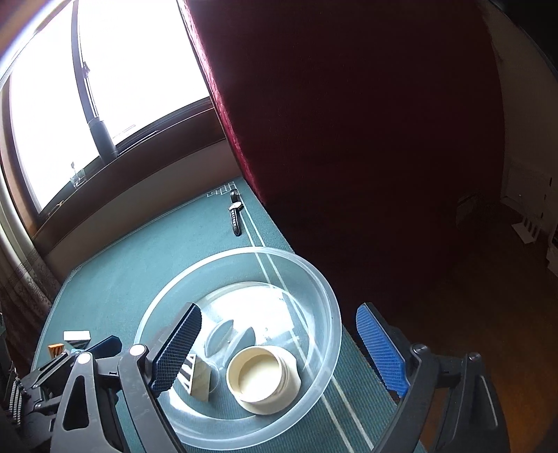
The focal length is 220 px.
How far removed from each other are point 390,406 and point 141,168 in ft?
2.553

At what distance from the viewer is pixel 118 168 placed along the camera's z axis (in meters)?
0.520

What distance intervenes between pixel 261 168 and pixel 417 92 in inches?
20.65

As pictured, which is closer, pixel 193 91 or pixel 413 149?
pixel 413 149

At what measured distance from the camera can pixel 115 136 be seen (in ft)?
1.820

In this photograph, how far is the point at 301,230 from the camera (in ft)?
1.660

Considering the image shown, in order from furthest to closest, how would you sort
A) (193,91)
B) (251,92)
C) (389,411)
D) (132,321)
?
(193,91)
(251,92)
(132,321)
(389,411)

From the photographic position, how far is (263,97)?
13.60 inches

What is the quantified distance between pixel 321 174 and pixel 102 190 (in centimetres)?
70.2

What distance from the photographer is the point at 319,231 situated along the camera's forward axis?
52.2 cm

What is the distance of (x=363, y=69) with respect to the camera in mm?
349

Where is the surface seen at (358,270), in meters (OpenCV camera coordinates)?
(0.243, 0.081, 0.637)

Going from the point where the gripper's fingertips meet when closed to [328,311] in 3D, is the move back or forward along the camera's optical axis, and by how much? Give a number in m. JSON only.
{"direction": "forward", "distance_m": 0.042}

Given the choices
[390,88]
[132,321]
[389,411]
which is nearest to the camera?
[389,411]

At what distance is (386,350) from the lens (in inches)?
2.90

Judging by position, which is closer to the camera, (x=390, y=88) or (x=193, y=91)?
(x=390, y=88)

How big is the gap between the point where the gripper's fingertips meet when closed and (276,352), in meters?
0.059

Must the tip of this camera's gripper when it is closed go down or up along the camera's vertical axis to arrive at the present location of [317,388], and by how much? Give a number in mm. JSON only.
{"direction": "down", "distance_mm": 62}

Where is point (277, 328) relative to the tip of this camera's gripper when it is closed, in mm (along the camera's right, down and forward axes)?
(-4, 49, 78)

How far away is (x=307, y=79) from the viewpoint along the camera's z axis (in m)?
0.342

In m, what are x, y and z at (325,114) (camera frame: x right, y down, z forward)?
(0.097, -0.278, 0.389)

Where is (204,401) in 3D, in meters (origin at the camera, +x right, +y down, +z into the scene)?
(-0.072, 0.149, 0.155)

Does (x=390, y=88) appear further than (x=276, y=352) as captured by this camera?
Yes

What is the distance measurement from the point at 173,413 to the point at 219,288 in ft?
0.572

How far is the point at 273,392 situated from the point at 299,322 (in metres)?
0.084

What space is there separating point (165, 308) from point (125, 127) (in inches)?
29.97

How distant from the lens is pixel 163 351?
0.069 m
